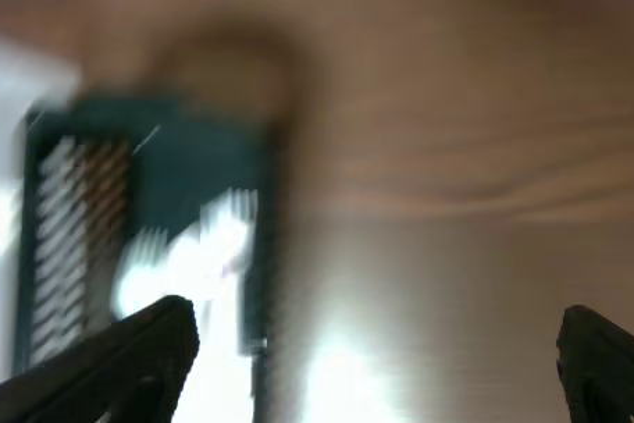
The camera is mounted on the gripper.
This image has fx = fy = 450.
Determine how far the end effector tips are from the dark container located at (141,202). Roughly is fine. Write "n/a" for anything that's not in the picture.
27cm in a straight line.

